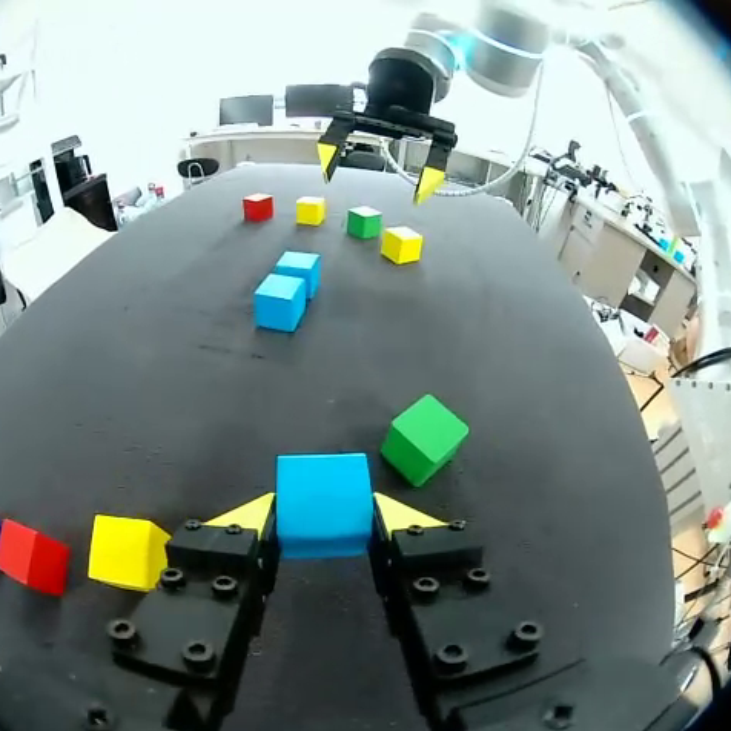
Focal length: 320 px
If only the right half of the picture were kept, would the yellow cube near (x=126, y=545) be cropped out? yes
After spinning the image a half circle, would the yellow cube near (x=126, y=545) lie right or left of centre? right
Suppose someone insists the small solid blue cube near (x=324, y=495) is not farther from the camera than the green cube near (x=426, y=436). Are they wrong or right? right
